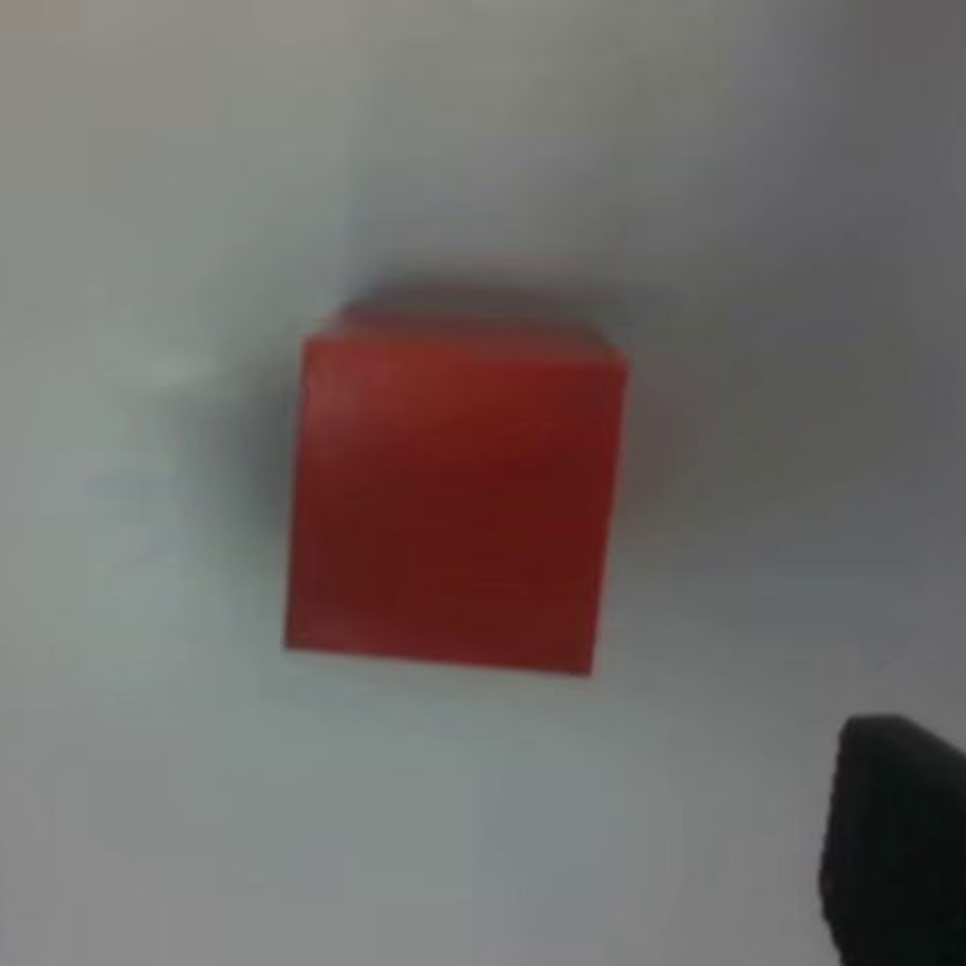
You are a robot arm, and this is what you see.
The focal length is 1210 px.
Lining up the fingers on the red cube at [447, 506] means moving them 9 mm to the right and 14 mm up.
The camera is separated from the red cube at [447, 506] by 153 mm.
